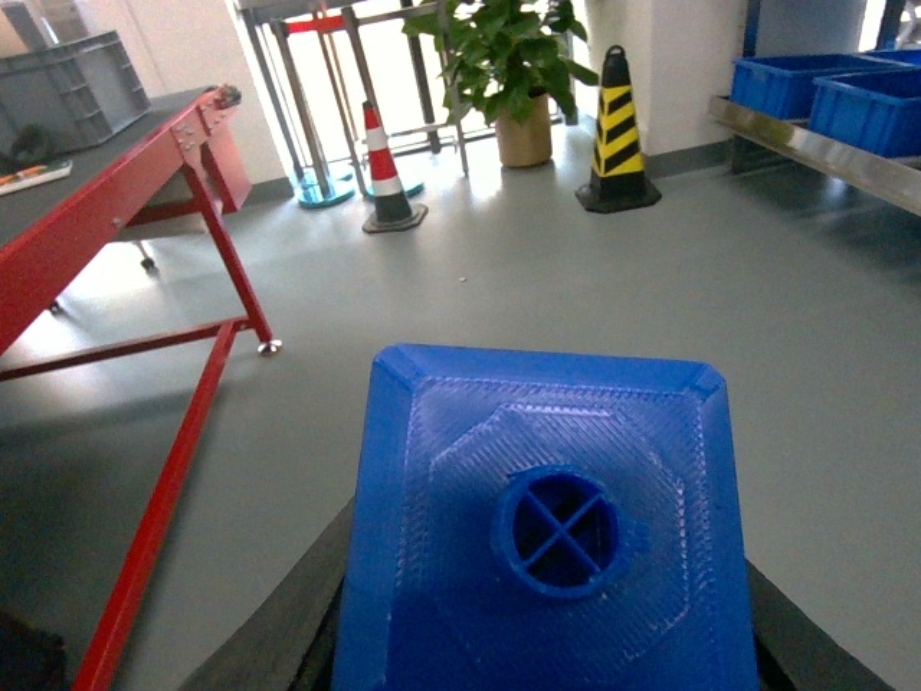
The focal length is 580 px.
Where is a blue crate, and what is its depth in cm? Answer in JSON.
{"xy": [549, 533], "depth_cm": 6.3}
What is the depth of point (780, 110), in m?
2.09
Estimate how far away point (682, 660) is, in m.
0.06
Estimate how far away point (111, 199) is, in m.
1.20
